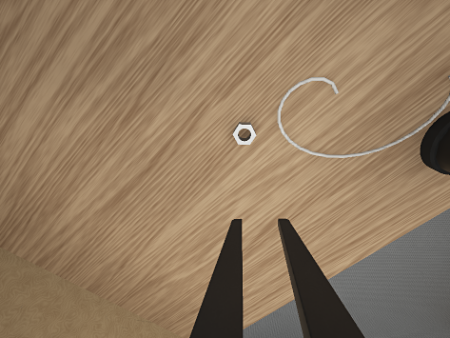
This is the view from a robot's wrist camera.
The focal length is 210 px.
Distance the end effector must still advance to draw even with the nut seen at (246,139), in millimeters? Approximately 172 millimeters.
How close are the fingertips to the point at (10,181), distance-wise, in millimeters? Approximately 384 millimeters.
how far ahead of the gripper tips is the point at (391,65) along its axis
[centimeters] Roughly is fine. Approximately 18 centimeters.
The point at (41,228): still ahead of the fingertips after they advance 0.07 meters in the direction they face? Yes.
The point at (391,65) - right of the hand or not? Yes.
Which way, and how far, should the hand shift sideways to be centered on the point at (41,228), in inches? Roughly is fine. 13 inches to the left.
